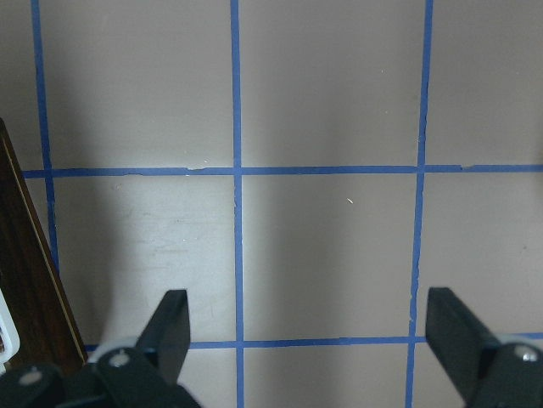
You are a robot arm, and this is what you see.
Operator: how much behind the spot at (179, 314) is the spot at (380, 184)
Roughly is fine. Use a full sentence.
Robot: The front-to-back separation from the spot at (179, 314) back to the spot at (380, 184) is 39 cm.
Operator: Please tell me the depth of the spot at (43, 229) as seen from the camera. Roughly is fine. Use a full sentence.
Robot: The z-distance from the camera to the spot at (43, 229) is 51 cm.
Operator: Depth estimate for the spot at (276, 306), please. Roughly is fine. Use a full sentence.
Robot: From the viewpoint of this photo, the spot at (276, 306) is 54 cm away.
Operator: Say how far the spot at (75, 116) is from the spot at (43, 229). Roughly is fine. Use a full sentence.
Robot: From the spot at (75, 116) to the spot at (43, 229) it is 15 cm.
